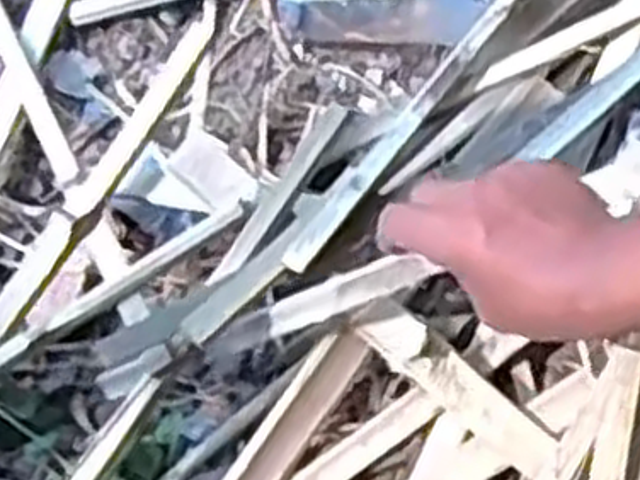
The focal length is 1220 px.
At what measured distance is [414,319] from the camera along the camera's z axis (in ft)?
2.436

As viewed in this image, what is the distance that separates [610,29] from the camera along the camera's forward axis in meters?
0.800

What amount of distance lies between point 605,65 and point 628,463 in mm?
271

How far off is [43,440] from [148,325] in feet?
0.406

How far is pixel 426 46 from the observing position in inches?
33.93

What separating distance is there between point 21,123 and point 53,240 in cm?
11.1

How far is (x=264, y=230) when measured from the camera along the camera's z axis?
75.0 cm

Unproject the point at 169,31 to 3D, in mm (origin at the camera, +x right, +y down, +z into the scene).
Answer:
(-108, -152, 900)

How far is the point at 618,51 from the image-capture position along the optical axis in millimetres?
804

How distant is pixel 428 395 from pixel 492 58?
0.219m

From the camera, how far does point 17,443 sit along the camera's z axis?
808 millimetres

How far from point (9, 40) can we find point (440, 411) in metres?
0.391

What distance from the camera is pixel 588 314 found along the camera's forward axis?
57.9cm

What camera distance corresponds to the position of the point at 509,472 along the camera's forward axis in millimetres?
746

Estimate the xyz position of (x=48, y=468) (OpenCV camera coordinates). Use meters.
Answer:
(-0.172, 0.146, 0.809)

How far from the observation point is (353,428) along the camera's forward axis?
30.14 inches

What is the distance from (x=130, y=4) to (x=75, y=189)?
6.36 inches

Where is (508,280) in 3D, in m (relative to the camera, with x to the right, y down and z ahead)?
(0.093, 0.020, 0.597)
